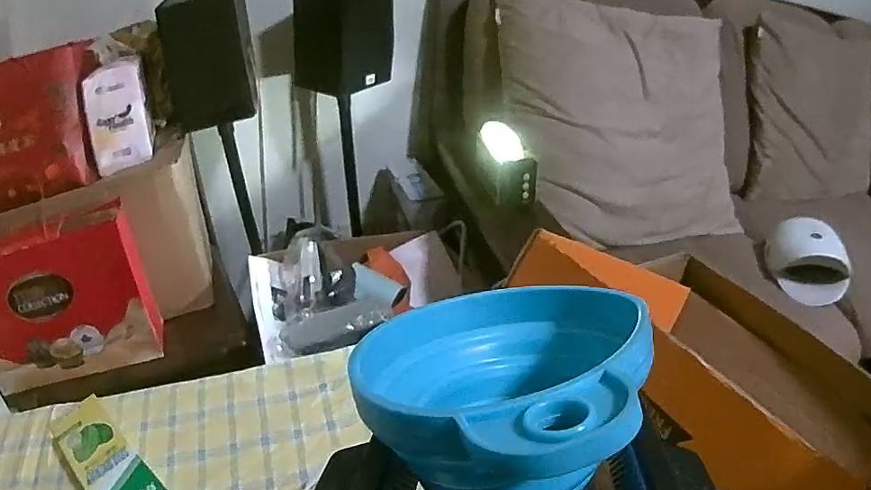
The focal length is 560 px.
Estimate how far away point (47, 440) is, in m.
0.363
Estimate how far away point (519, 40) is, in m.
1.001
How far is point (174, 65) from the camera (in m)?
0.715
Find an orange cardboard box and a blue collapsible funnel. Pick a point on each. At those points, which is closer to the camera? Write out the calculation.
Orange cardboard box: at (734, 407), depth: about 26.5 cm
Blue collapsible funnel: at (529, 420), depth: about 8.2 cm
Depths: 8.2 < 26.5
Closer: blue collapsible funnel
